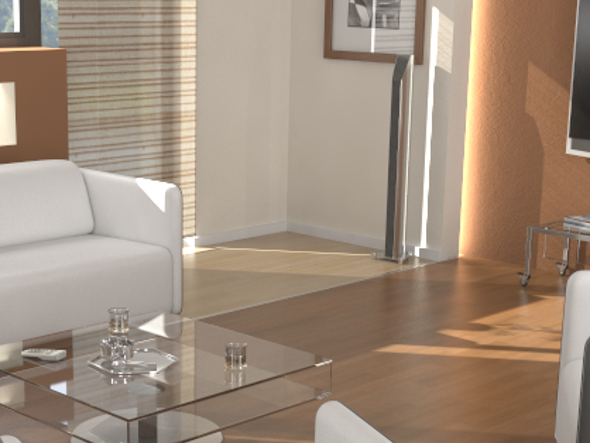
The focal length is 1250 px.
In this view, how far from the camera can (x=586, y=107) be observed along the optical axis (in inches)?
264

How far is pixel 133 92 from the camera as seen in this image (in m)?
6.98

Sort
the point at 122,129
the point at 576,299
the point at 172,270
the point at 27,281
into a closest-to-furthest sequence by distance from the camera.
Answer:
the point at 576,299 → the point at 27,281 → the point at 172,270 → the point at 122,129

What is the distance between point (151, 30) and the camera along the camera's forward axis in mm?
7016

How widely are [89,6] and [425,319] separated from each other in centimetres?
245

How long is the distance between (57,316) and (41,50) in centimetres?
178

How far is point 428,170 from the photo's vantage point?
7263 mm

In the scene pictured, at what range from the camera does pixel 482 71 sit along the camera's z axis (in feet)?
23.7

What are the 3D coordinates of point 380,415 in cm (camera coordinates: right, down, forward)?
(32, 72, 462)

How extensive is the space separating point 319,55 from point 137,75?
1.28m

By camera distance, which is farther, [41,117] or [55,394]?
[41,117]

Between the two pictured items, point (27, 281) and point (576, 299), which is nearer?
point (576, 299)

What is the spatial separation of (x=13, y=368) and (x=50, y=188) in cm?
189

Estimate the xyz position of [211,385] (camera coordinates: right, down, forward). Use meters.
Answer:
(-0.27, 0.52, 3.96)

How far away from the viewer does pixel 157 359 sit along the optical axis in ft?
13.8

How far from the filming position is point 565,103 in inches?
271

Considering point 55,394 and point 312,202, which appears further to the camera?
point 312,202

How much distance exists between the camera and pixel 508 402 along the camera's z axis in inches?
189

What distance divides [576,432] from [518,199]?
12.3 ft

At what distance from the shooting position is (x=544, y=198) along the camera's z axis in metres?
7.05

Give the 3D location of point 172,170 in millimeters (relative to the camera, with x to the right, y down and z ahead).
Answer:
(-711, -298, 7275)

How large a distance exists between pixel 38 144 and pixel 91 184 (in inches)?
24.6

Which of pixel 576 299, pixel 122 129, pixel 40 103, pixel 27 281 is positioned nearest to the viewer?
pixel 576 299
